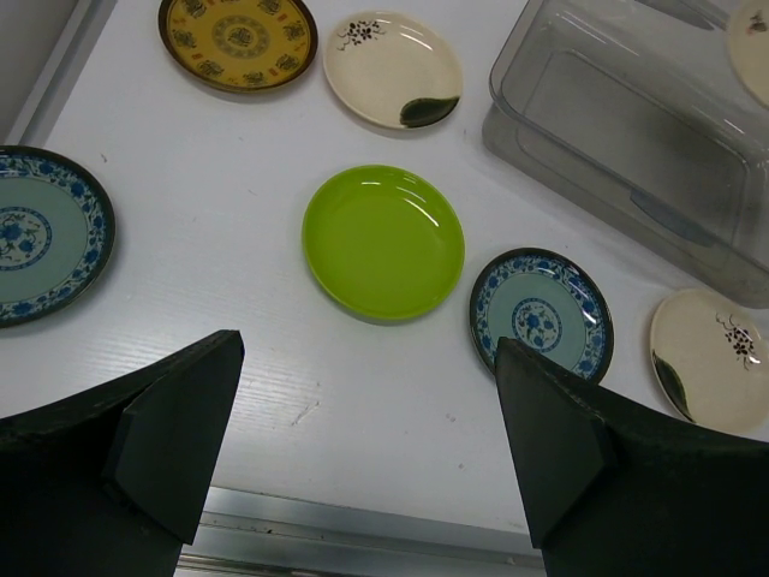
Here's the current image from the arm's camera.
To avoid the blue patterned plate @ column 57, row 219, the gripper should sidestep right.
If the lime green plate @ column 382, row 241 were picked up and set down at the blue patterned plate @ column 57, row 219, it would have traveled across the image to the left.
